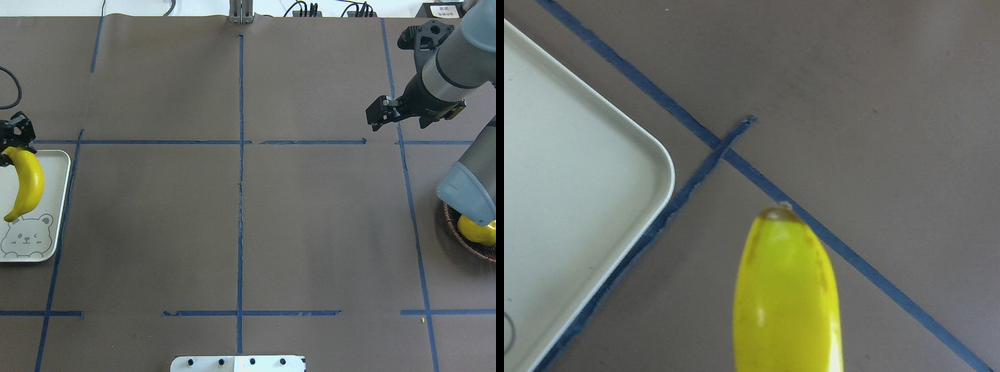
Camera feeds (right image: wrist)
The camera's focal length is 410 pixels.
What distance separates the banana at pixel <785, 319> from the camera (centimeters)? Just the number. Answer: 14.0
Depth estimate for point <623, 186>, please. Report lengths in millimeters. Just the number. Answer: 293
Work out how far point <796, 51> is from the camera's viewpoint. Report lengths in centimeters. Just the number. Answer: 32.7
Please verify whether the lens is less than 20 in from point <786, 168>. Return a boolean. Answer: true
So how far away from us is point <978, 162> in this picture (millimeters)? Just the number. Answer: 337
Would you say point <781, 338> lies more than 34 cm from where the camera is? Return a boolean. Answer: false
